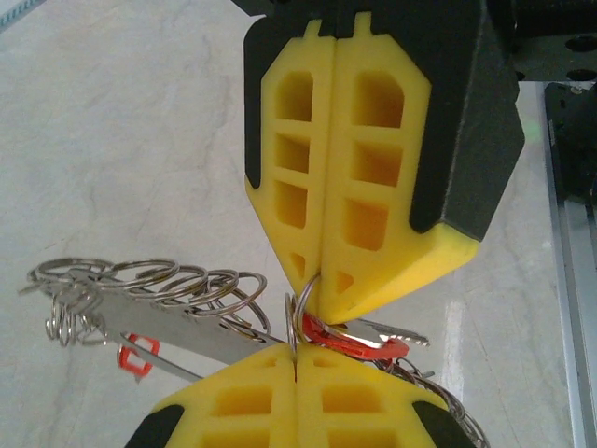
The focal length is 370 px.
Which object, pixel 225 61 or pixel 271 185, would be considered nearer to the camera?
pixel 271 185

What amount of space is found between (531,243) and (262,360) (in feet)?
1.209

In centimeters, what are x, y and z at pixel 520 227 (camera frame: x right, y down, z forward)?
(23.1, 0.2, 36.8)

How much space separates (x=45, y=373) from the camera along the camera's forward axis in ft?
0.879

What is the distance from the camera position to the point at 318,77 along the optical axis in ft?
0.238

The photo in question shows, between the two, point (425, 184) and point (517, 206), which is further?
point (517, 206)

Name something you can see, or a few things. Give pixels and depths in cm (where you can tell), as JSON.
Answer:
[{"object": "thin split ring", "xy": [297, 325]}, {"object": "red tag", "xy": [363, 352], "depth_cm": 10.4}, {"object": "flat grey metal band", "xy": [177, 332]}]

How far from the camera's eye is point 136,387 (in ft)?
0.877

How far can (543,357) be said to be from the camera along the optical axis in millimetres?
298

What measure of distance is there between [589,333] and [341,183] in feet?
1.169

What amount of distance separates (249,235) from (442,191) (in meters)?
0.289

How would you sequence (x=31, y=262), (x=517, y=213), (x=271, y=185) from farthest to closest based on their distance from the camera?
(x=517, y=213) → (x=31, y=262) → (x=271, y=185)

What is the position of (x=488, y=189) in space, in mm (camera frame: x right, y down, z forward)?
(42, -8, 78)

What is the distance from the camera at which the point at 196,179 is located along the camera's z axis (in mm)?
373

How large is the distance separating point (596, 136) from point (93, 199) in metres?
0.538

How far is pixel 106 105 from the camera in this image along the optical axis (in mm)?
422

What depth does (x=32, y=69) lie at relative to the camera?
1.468 ft

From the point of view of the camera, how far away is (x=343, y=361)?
0.079 m
